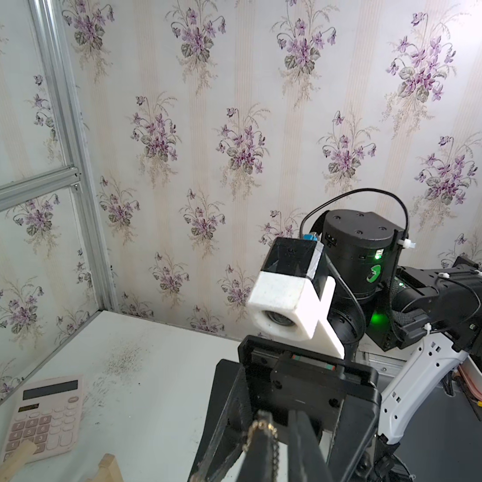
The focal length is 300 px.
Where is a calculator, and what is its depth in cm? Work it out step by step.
Location: (48, 401)
Opposite edges: (37, 381), (43, 458)
Span in pixels = √((43 − 37)² + (458 − 381)²) = 77 px
Real span ≈ 15.2 cm
Depth = focal length × real span / span in pixels = 300 × 15.2 / 77 = 59.2 cm
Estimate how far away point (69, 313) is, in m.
0.81
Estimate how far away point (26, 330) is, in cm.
69.9
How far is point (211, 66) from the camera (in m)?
0.62
